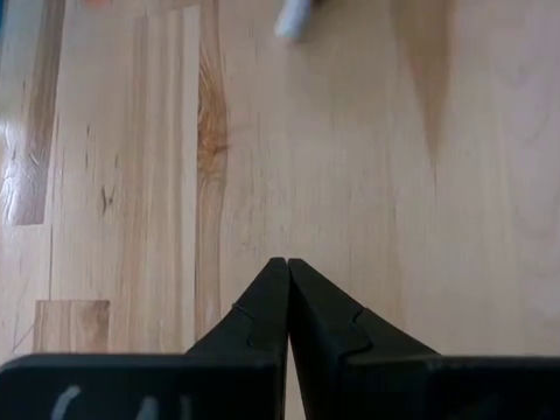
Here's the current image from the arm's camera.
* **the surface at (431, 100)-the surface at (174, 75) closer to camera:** surface at (431, 100)
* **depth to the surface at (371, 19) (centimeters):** 18
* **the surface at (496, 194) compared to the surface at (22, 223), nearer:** surface at (496, 194)
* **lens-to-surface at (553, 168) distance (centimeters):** 15
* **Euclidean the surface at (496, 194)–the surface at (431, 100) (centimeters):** 5
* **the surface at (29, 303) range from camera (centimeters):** 19
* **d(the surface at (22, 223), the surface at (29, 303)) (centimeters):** 4
